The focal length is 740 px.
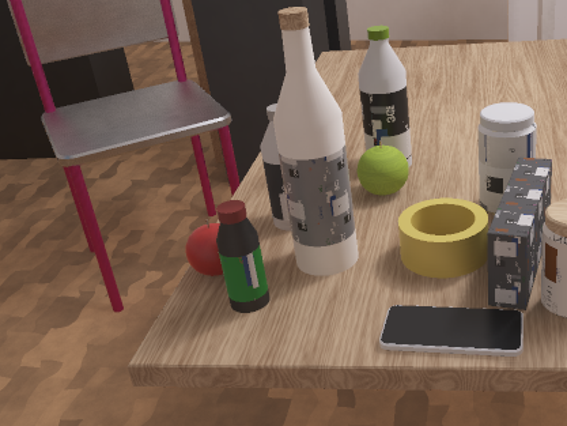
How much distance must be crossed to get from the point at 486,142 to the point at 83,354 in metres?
1.335

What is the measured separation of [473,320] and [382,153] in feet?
1.079

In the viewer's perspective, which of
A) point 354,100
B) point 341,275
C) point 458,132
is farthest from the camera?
point 354,100

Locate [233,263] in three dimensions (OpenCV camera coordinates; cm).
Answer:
(-5.2, 5.4, 79.6)

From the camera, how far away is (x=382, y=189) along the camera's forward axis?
3.276 ft

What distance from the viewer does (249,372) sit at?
74.7 centimetres

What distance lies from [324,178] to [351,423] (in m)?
0.873

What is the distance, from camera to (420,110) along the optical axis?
1294 mm

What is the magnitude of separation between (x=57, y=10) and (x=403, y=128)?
4.422ft

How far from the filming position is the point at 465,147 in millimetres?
1129

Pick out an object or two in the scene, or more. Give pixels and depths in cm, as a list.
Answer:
- bottle (241, 259): 79.3 cm
- box (518, 234): 71.1 cm

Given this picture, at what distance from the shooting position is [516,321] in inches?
28.36

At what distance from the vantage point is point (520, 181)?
80.9 centimetres

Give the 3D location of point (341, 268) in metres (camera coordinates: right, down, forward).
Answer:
(0.069, 0.066, 0.867)

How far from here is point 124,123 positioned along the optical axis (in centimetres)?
200.2

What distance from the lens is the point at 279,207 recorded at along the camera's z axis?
966 mm

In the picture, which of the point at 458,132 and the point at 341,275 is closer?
the point at 341,275
